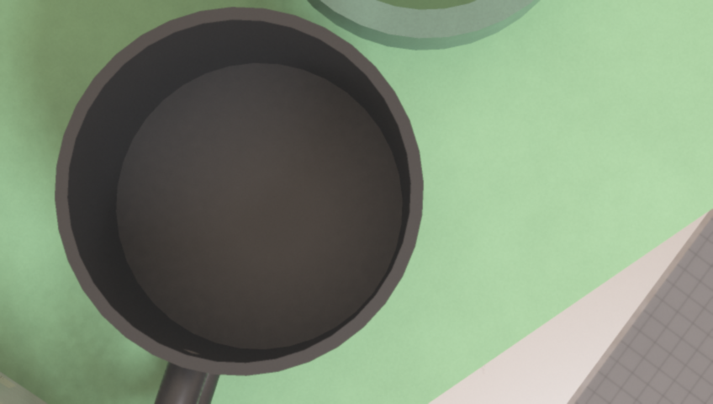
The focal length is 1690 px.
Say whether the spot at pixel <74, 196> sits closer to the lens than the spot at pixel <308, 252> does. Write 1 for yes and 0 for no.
1
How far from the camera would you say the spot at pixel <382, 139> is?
That's 47.3cm.
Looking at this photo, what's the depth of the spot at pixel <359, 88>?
Depth: 43.6cm.
